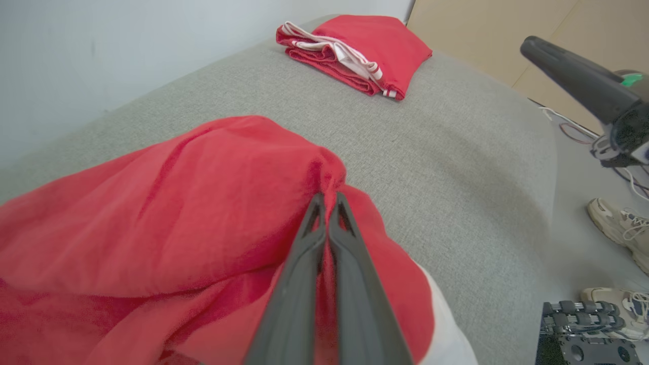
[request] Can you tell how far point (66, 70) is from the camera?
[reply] I'd estimate 0.293 m.
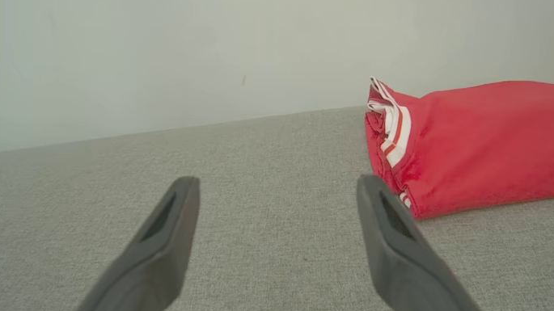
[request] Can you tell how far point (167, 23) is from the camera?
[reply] I'd estimate 0.551 m.
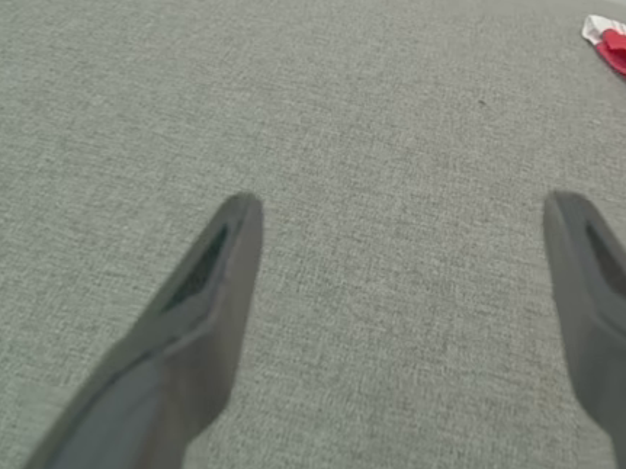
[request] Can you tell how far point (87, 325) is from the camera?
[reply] I'd estimate 0.187 m.
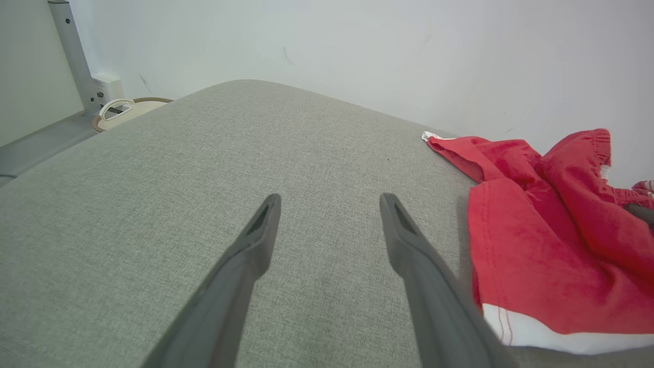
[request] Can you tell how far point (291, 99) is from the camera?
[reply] I'd estimate 0.391 m.
